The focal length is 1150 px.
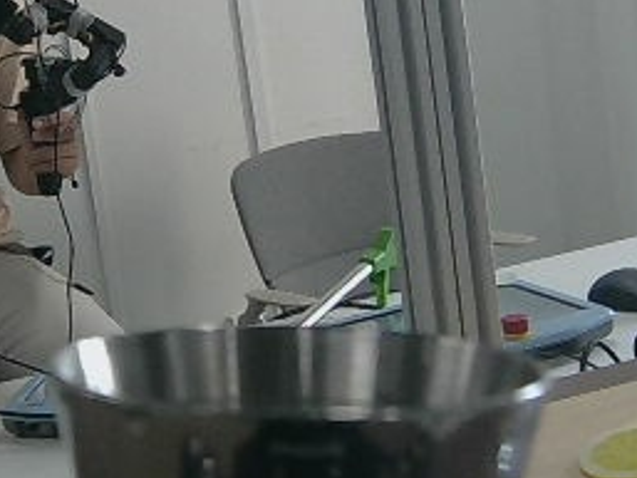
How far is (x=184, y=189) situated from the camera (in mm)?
2748

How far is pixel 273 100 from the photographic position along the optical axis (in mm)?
2803

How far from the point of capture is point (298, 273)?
2.37 meters

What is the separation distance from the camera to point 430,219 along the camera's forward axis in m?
0.80

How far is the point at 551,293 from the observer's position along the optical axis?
1389mm

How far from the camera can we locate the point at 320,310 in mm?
1292

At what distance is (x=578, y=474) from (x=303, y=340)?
39.6 centimetres

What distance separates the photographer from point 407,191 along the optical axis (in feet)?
2.61

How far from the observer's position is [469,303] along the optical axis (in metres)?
0.82

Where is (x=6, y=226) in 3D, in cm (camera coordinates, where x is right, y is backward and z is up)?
(-49.8, -180.5, 1.8)

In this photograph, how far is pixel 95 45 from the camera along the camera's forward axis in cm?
136.1

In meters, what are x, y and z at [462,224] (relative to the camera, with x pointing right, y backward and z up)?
(0.098, -0.810, 0.011)

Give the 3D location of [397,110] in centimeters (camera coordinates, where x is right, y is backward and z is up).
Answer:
(5.3, -78.5, 8.7)
